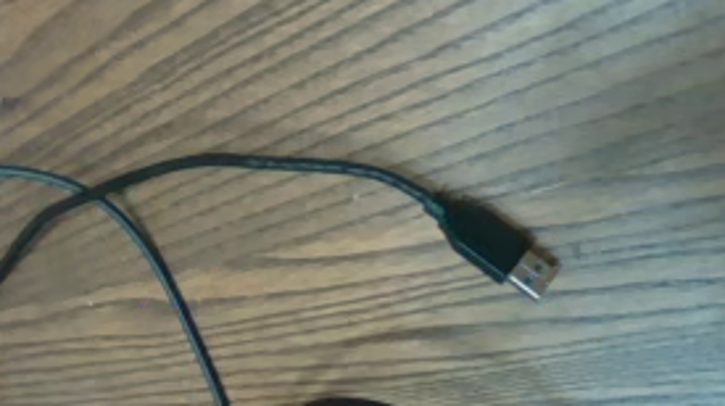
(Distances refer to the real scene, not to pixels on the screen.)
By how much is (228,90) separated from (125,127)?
0.165ft

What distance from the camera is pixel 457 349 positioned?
0.989 feet

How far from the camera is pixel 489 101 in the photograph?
0.28 metres

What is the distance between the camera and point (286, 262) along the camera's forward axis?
1.060 ft

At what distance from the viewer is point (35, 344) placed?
1.271ft

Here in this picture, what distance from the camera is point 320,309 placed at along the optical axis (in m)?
0.32

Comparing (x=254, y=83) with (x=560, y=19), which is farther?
(x=254, y=83)

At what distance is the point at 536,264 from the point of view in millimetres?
282

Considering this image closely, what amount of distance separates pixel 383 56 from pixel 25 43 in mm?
156

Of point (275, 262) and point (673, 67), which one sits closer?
point (673, 67)

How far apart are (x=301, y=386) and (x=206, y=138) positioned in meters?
0.10

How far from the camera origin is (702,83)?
24.7 centimetres

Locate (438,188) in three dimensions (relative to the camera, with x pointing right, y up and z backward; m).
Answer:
(0.026, 0.005, -0.291)

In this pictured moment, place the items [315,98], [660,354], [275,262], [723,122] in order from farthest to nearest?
[275,262]
[315,98]
[660,354]
[723,122]

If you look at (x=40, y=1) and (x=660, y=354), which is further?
(x=40, y=1)

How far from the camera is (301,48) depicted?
0.986ft

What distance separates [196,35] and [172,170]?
5.3 centimetres

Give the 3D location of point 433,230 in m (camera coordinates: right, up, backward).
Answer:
(0.025, -0.009, -0.295)

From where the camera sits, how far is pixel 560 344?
285 millimetres

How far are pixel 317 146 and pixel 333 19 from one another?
45 millimetres

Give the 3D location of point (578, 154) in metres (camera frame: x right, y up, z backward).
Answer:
(0.069, 0.016, -0.268)

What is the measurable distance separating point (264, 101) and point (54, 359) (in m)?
0.16

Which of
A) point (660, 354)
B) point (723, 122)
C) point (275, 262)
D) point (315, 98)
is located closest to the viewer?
point (723, 122)
